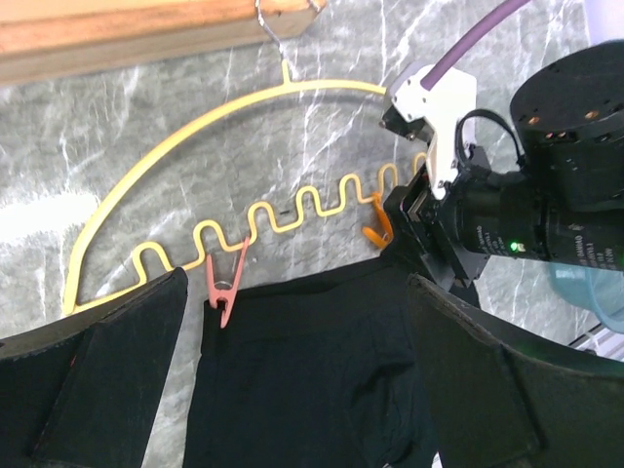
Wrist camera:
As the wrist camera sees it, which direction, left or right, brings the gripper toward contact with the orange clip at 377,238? Right
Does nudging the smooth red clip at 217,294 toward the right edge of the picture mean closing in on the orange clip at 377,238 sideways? Yes
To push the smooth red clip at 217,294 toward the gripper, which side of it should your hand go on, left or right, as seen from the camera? Left
